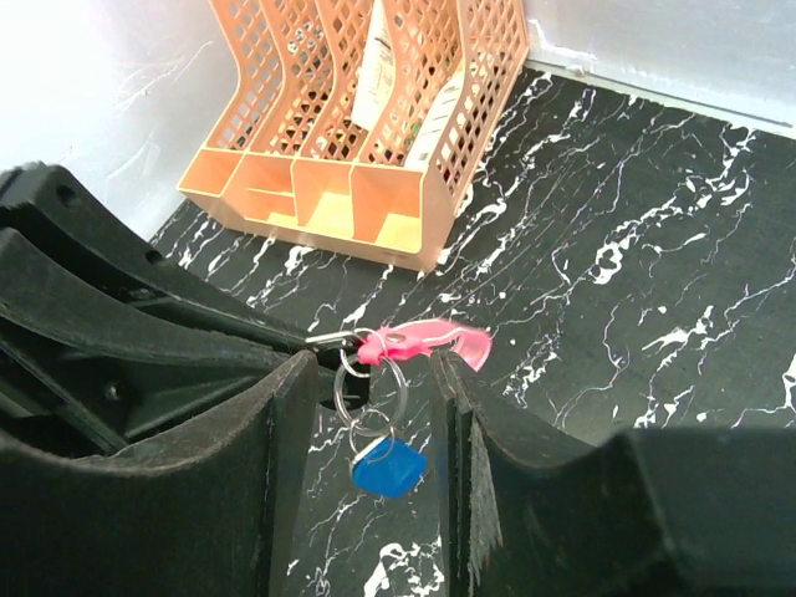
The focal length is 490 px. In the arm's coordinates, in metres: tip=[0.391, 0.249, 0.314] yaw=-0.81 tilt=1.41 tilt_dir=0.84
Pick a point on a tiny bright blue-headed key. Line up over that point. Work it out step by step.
Tiny bright blue-headed key: at (388, 472)
Spot straight below the gripper: (528, 490)
Error right in the image ≈ -0.011 m
Error up in the image ≈ -0.026 m (measured parallel to the ground, though from here the point appears above the landing spot)
Image right, in the arm's axes = (cos(yaw), sin(yaw)) = (cos(-0.81), sin(-0.81)) = (0.689, -0.724)
Image up, in the arm's axes = (-sin(yaw), cos(yaw)) = (0.724, 0.689)
Move = error right × image right + error up × image up = -0.011 × (0.689, -0.724) + (-0.026) × (0.724, 0.689) = (-0.026, -0.010) m
Target = tip + move = (0.391, 0.249) + (-0.026, -0.010) = (0.365, 0.239) m
Distance to move = √((-0.026)² + (-0.010)²) = 0.028 m
Lined up to begin with (within 0.02 m)? 0.028 ≥ 0.02, so no
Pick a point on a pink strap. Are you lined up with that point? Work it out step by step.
Pink strap: at (413, 338)
Spot straight below the gripper: (528, 490)
Error right in the image ≈ 0.001 m
Error up in the image ≈ 0.020 m
Image right, in the arm's axes = (cos(yaw), sin(yaw)) = (cos(-0.81), sin(-0.81)) = (0.689, -0.724)
Image up, in the arm's axes = (-sin(yaw), cos(yaw)) = (0.724, 0.689)
Move = error right × image right + error up × image up = 0.001 × (0.689, -0.724) + 0.020 × (0.724, 0.689) = (0.015, 0.013) m
Target = tip + move = (0.391, 0.249) + (0.015, 0.013) = (0.406, 0.262) m
Distance to move = √(0.015² + 0.013²) = 0.01985 m
Lined up (within 0.02 m)? 0.01985 < 0.02, so yes
